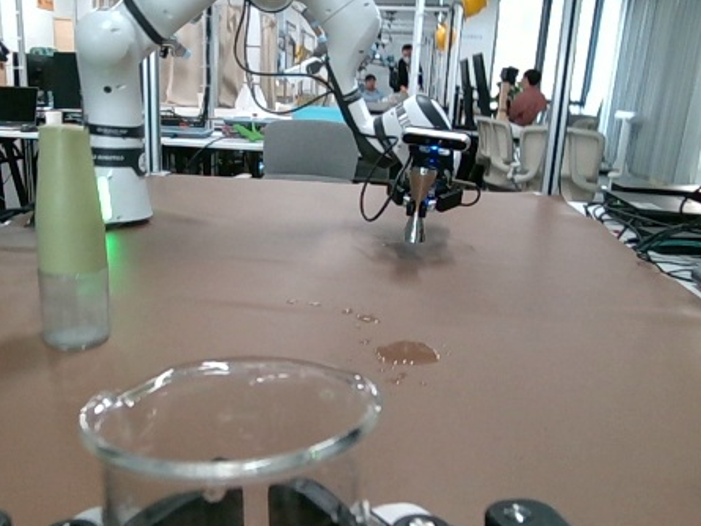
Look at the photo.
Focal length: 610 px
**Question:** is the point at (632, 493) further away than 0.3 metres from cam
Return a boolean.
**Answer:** True

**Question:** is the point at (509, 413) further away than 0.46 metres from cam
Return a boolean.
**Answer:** True

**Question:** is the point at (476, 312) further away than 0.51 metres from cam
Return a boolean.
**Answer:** True

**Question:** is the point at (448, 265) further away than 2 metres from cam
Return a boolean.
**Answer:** False

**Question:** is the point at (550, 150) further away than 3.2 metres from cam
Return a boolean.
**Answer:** False

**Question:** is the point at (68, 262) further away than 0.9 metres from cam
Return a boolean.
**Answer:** False

